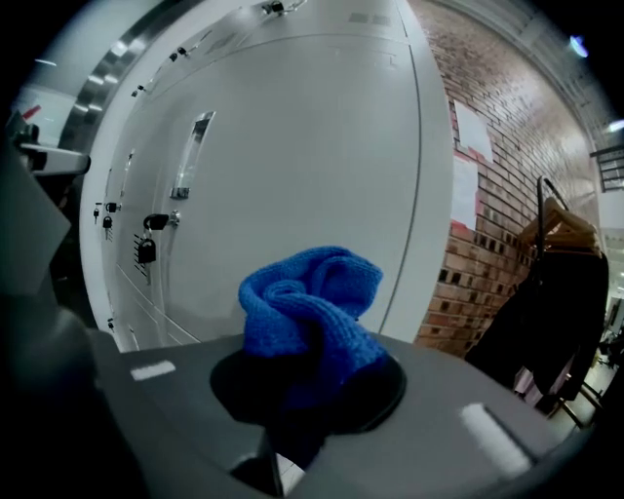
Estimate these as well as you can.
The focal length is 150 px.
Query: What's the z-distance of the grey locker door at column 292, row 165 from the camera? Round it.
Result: Approx. 10 centimetres.
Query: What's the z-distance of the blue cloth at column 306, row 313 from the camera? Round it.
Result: Approx. 7 centimetres.
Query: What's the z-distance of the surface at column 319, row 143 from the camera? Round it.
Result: Approx. 10 centimetres.
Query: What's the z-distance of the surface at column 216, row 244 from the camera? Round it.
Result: Approx. 12 centimetres.
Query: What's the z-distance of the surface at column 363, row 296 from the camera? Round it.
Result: Approx. 9 centimetres.
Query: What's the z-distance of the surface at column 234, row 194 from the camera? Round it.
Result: Approx. 11 centimetres.
